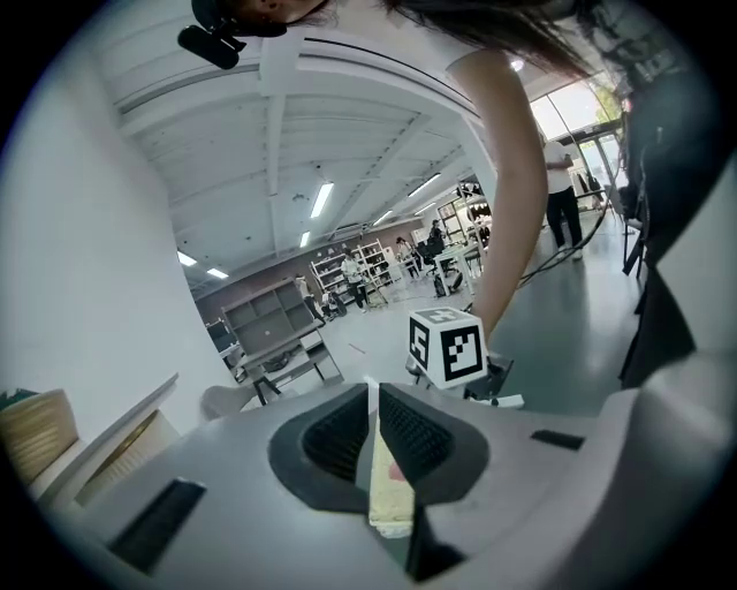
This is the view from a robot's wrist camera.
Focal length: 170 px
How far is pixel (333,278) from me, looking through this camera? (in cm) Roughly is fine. Its depth is about 465 cm.
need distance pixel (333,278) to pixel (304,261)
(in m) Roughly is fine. 0.96 m
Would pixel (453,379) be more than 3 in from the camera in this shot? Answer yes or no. yes
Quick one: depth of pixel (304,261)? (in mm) About 4601 mm from the camera.
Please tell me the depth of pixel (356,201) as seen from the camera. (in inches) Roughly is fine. It's roughly 153 in from the lens.
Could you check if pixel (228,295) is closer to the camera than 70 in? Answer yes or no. no
